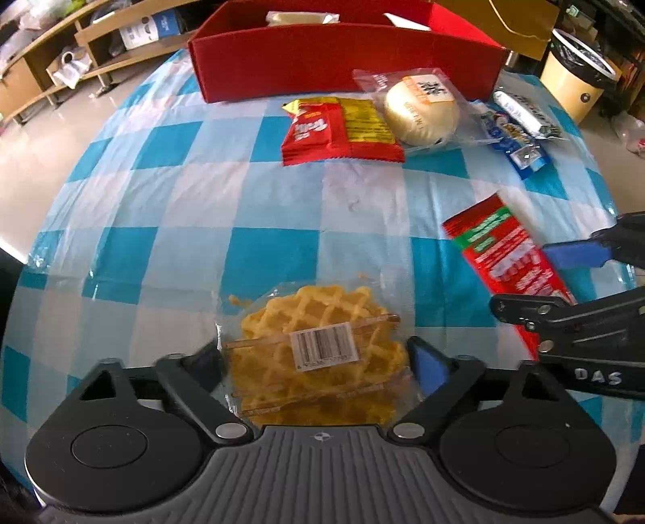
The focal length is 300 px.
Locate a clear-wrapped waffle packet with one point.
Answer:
[319, 347]

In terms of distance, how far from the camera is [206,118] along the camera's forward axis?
0.741 ft

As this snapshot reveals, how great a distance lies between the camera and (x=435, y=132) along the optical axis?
18.7 cm

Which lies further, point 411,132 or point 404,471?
point 411,132

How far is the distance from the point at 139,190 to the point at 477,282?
246 mm

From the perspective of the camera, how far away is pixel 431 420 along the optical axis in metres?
0.06

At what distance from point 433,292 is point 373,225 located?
0.05 metres

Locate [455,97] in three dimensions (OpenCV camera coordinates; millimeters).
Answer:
(104, -136, 189)

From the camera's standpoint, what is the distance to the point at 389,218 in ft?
0.60

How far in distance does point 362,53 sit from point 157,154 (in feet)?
0.62

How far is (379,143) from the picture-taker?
0.579 feet

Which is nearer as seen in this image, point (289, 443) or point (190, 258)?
point (289, 443)

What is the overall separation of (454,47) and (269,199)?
8.28 inches

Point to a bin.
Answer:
(577, 81)

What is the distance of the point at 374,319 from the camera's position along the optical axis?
13.1 centimetres

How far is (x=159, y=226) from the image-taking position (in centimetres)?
18.1

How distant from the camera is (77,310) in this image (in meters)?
0.16

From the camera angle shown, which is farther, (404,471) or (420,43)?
(420,43)

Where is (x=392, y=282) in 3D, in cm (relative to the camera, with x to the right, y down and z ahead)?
(4.0, 0.5, 16.6)
